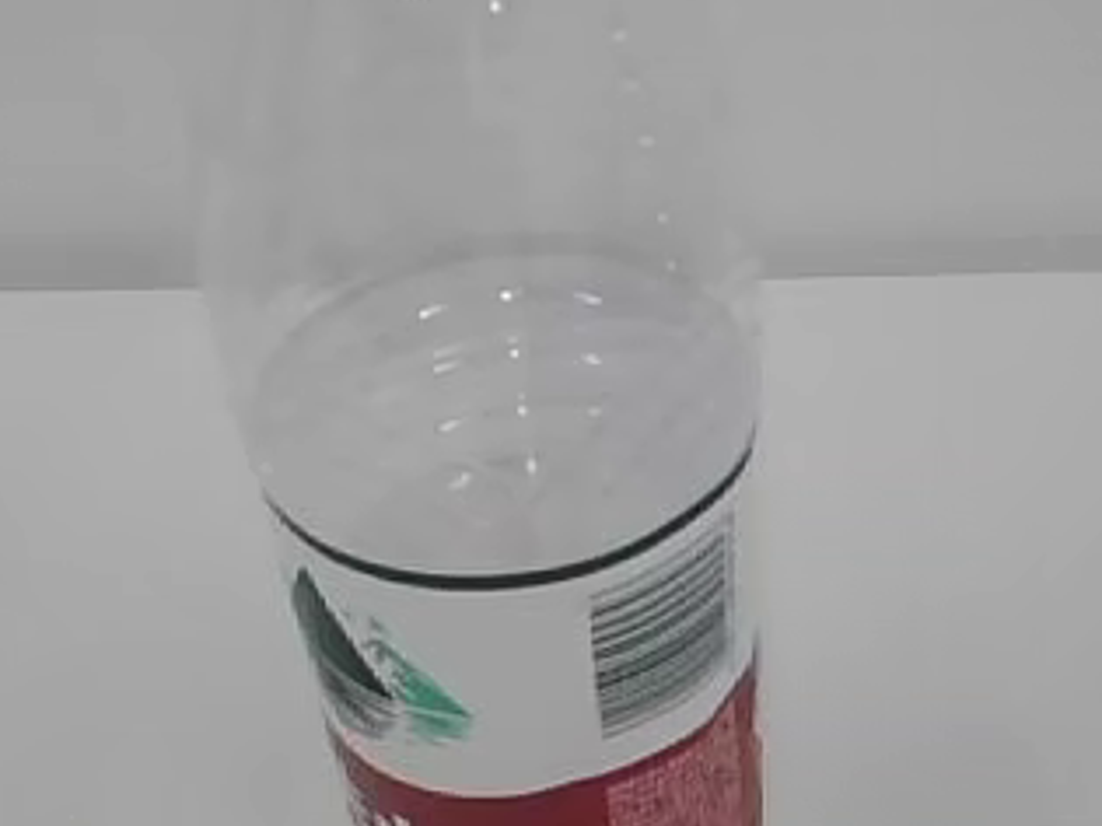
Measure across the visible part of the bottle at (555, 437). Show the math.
Physical span ≈ 5.8 cm
Edge pixels: (248, 440), (755, 436)
Span in the image = sqrt((755 - 248)^2 + (440 - 436)^2) = 507 px
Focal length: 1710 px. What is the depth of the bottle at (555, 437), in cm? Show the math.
Depth = focal length * physical span / span in the image = 1710 * 5.8 / 507 = 19.6 cm
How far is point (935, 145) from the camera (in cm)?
43.8
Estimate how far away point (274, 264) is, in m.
0.48
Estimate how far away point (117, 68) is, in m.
0.45
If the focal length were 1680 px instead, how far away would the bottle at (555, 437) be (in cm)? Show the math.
Depth = focal length * physical span / span in the image = 1680 * 5.8 / 507 = 19.2 cm
